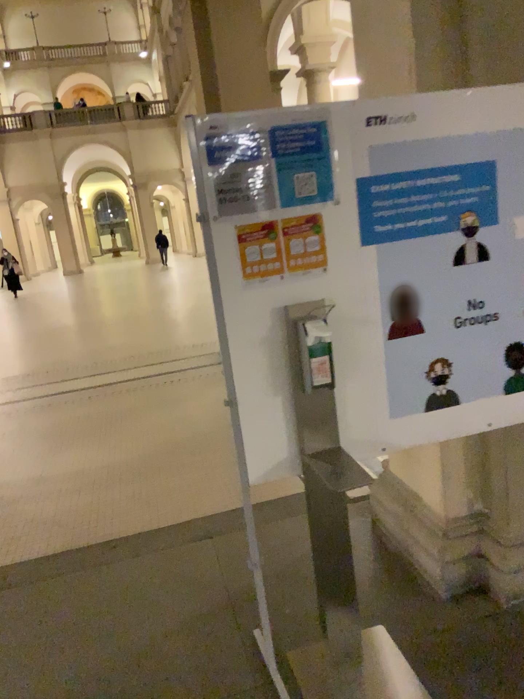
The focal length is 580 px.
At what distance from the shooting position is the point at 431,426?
209 centimetres

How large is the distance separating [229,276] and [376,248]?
50cm

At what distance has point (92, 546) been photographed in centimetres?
312

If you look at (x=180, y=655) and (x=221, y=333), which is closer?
(x=221, y=333)

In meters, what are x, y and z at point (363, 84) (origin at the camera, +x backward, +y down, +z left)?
(-2.48, -1.11, -0.44)

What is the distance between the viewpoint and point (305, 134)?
1.79 meters

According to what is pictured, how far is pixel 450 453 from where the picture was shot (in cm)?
242

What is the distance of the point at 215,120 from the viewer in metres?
1.72

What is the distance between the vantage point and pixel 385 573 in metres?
2.58

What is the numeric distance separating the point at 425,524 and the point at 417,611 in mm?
353

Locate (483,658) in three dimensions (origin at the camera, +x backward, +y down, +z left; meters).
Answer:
(-2.04, 1.12, -0.79)

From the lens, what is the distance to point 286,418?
1.97 m

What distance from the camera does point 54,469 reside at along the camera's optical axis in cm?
425

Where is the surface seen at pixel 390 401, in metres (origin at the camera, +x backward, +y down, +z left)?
(-2.02, 0.21, -0.45)

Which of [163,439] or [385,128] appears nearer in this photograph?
[385,128]

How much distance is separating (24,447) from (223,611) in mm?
2981

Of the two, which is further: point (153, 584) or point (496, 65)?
point (153, 584)

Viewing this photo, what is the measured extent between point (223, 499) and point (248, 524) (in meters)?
1.49

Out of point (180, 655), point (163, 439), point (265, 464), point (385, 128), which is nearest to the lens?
point (385, 128)

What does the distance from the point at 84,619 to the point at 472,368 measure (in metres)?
1.95

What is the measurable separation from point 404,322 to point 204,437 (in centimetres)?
291

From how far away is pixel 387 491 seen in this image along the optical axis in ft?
9.36

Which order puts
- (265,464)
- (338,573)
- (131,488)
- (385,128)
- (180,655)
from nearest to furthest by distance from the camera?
(385,128), (265,464), (180,655), (338,573), (131,488)
